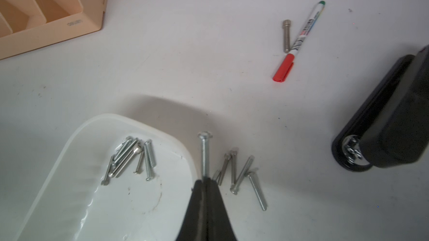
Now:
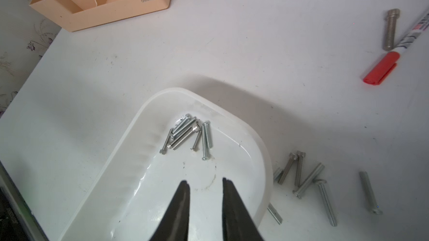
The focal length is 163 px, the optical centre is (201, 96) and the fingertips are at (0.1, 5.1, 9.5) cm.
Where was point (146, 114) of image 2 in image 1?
[77, 148]
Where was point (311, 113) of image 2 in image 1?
[238, 113]
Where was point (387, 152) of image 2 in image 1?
[295, 136]
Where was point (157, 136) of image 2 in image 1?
[97, 167]
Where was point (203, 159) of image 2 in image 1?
[147, 180]
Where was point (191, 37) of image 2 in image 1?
[127, 57]
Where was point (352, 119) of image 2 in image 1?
[268, 113]
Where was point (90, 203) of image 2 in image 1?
out of view
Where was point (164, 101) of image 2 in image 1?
[96, 130]
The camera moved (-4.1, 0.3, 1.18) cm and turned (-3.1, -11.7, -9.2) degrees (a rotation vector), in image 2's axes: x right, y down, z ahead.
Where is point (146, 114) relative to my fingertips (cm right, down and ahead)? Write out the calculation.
Same point in image 1: (77, 148)
Lens distortion: small
Without the rotation = (77, 148) rotated by (3.1, 11.7, 9.2) degrees = (119, 118)
Parallax in x = 119 - 146 = -27 px
Pixels from centre = 119 - 201 = -82 px
Depth = (focal length * move right - pixels from centre * move ahead) / parallax = (163 * (-4.1) - (-82) * 1.18) / (-27) = (-668.3 - (-96.76)) / (-27) = -571.54 / (-27) = 21.2 cm
Right of the camera = (x - centre x) * depth / focal length = (146 - 201) * 21.2 / 163 = -7.2 cm
Down from the camera = (y - centre y) * depth / focal length = (114 - 96) * 21.2 / 163 = 2.3 cm
Offset = (right, down, depth) - fingertips = (-7.2, 2.3, 21.2) - (0.1, 5.1, 9.5) = (-7.3, -2.8, 11.7) cm
Between the fingers? no
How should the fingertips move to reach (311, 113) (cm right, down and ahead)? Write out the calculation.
Same point in image 1: (238, 113)
Lens distortion: small
Without the rotation = (238, 113) rotated by (3.1, 11.7, 9.2) degrees = (272, 114)
Parallax in x = 272 - 311 = -39 px
Pixels from centre = 272 - 201 = 71 px
Depth = (focal length * move right - pixels from centre * move ahead) / parallax = (163 * (-4.1) - 71 * 1.18) / (-39) = (-668.3 - 83.78) / (-39) = -752.08 / (-39) = 19.3 cm
Right of the camera ~ 13.1 cm
Down from the camera ~ 1.8 cm
Offset = (right, down, depth) - fingertips = (13.1, 1.8, 19.3) - (0.1, 5.1, 9.5) = (13.0, -3.3, 9.8) cm
Between the fingers? no
